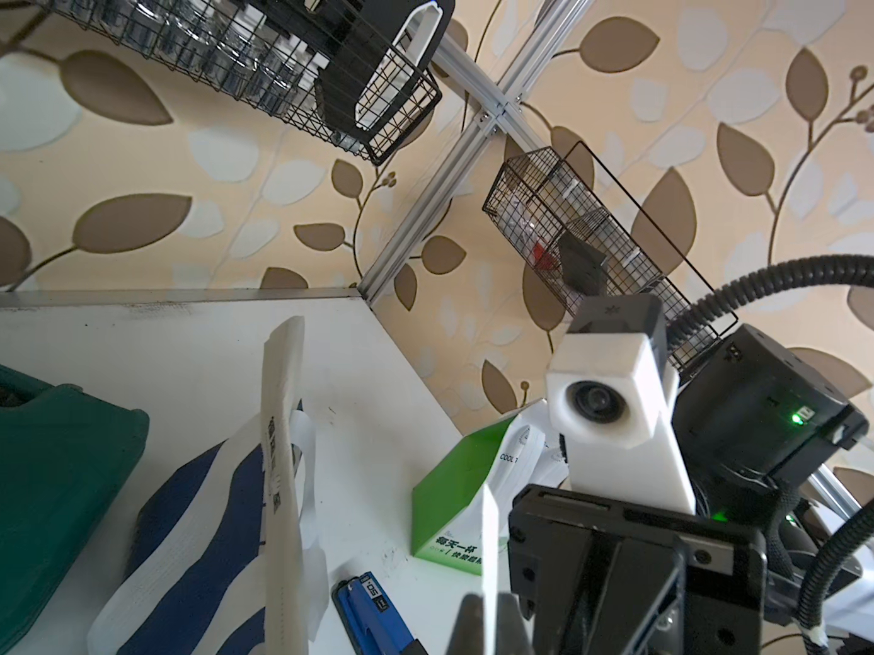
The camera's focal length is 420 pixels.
**Question:** What lateral offset separates the bag at (195, 607) from the gripper's fingertips in mm? Tell me briefly.
**Answer:** 169 mm to the left to line up with the bag at (195, 607).

**Question:** How far ahead, along the approach direction, is the bag at (195, 607) from the gripper fingers in mm? Tell me briefly.
**Answer:** 98 mm.

